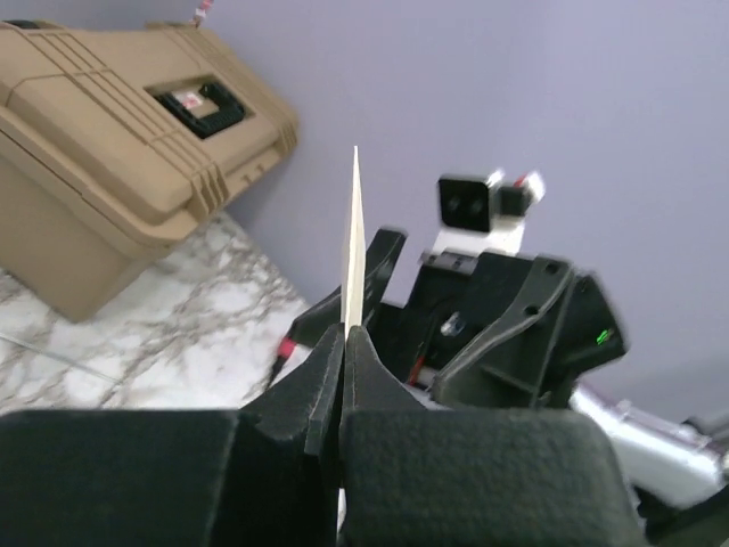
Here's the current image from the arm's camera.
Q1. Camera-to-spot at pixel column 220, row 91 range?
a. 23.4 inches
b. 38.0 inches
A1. a

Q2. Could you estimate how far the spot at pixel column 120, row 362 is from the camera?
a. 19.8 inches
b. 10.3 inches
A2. a

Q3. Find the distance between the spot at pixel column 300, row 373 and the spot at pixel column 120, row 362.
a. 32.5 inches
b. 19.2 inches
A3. b

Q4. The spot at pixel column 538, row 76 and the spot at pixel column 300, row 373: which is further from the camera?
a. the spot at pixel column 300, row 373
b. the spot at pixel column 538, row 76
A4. b

